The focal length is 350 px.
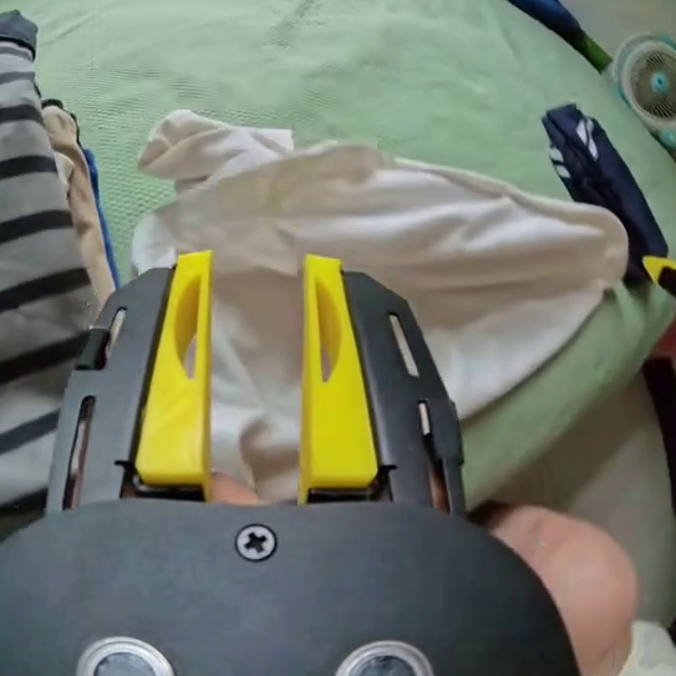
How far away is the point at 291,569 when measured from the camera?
0.050 meters

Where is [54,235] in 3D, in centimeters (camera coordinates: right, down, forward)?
(-17.0, -5.7, 15.8)

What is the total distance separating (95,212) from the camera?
237 mm

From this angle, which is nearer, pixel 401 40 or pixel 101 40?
pixel 101 40

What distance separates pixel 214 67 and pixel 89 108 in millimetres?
190

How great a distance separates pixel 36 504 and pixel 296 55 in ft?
2.025

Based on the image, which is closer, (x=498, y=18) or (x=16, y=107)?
(x=16, y=107)

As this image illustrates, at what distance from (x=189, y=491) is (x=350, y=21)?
758 millimetres

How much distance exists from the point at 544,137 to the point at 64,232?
2.270 feet

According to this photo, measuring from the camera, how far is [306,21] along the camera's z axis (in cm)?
46.3

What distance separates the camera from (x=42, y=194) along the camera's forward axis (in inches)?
5.92

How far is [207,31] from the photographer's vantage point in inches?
15.70

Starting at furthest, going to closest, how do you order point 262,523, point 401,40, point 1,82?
point 401,40, point 1,82, point 262,523

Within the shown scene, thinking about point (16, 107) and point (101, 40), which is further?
point (101, 40)

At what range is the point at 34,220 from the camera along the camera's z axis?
0.147m

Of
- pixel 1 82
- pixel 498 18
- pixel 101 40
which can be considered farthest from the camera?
pixel 498 18

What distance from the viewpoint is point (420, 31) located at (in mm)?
536

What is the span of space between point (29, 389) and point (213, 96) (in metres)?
0.407

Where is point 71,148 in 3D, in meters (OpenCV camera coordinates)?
(-0.223, -0.157, 0.208)

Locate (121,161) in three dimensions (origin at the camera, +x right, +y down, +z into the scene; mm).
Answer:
(-237, -194, 303)

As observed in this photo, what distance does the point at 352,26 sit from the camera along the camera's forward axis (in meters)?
0.486

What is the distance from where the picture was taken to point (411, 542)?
5.6cm

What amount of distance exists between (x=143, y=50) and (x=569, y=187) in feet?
2.318
